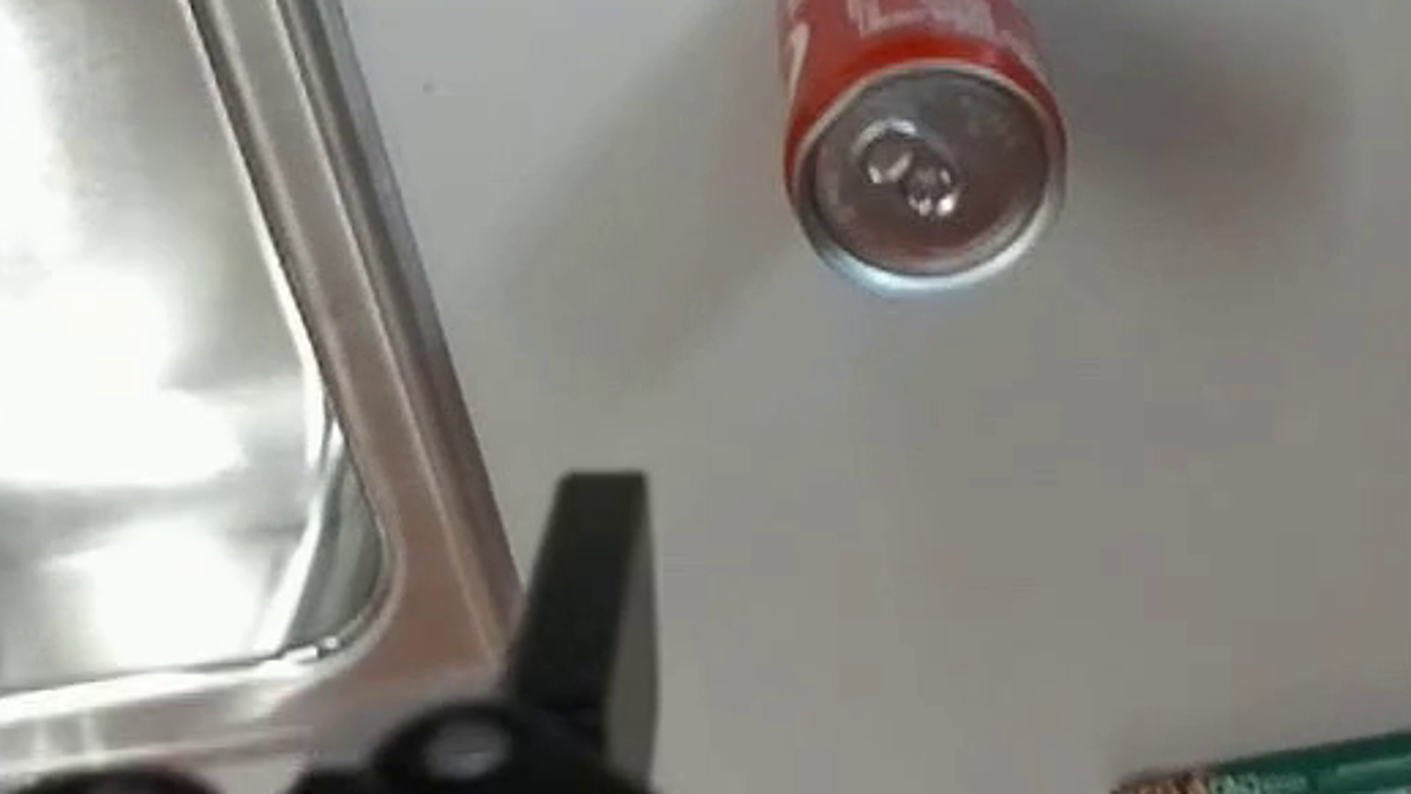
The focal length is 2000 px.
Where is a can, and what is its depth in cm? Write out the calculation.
Pixel: (921, 113)
Edge pixels: (787, 122), (1033, 40)
Size in pixels = sqrt((1033 - 787)**2 + (122 - 40)**2) = 259 px
Physical size ~ 5.0 cm
Distance from the camera = focal length * physical size / size in pixels = 2000 * 5.0 / 259 = 38.6 cm
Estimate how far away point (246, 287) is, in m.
0.615
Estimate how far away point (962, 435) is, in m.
0.563
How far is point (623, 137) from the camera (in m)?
0.508
